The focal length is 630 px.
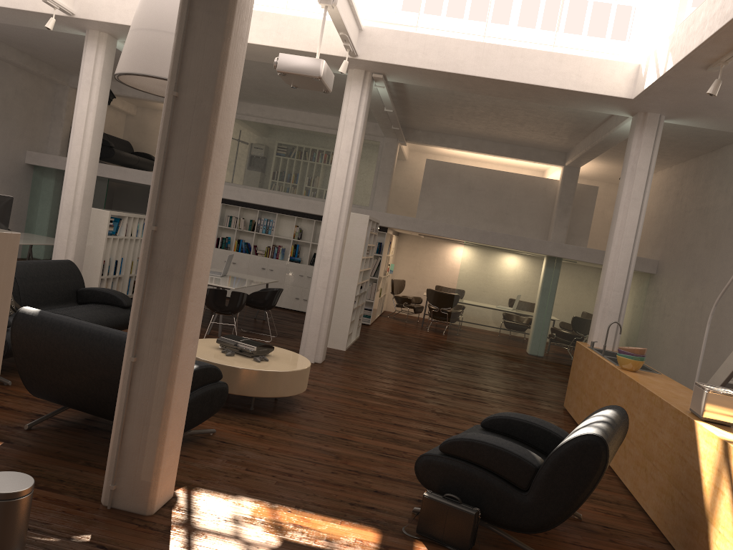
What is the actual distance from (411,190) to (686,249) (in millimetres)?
9248

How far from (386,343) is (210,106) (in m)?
10.4

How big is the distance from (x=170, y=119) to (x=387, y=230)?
12.6m

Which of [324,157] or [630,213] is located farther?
[324,157]

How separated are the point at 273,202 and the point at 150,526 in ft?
41.3

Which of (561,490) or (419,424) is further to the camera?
(419,424)

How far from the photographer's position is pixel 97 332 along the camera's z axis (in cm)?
529

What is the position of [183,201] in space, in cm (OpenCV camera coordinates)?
(-129, -52, 447)

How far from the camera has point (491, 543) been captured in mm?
5147

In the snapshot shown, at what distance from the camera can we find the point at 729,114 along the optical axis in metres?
9.37

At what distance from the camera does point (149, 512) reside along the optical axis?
15.1 ft

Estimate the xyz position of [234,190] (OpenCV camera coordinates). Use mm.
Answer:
(-3453, -2199, 16597)

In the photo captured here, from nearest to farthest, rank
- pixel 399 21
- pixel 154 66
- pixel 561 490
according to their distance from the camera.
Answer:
pixel 561 490, pixel 154 66, pixel 399 21

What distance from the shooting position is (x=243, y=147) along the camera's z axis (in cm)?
1762

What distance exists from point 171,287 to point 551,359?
43.7 feet

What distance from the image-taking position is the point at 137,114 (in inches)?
863

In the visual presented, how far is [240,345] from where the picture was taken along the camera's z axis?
784 centimetres

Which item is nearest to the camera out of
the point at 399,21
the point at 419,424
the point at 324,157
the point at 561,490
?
the point at 561,490

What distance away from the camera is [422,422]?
8.35m

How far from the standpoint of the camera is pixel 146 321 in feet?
14.9

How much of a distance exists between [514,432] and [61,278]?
6.82m

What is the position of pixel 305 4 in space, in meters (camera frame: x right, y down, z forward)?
(-1.07, -4.71, 11.05)

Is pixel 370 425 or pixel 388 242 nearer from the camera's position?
pixel 370 425
